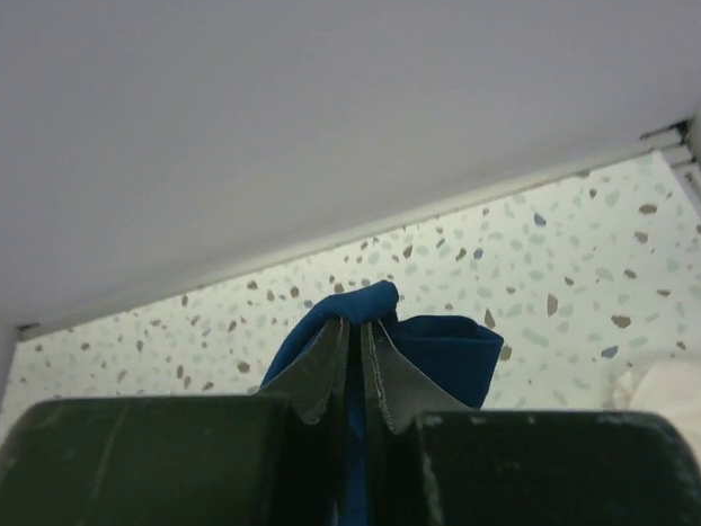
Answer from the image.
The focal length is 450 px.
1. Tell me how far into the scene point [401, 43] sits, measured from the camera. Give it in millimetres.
424 mm
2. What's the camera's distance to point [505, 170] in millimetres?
608 mm
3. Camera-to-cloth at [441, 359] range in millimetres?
154 mm
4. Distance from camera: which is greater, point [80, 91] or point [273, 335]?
Point [273, 335]
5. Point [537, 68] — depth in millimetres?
466 mm
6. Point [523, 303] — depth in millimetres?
533 mm
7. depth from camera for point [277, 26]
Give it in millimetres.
395 mm
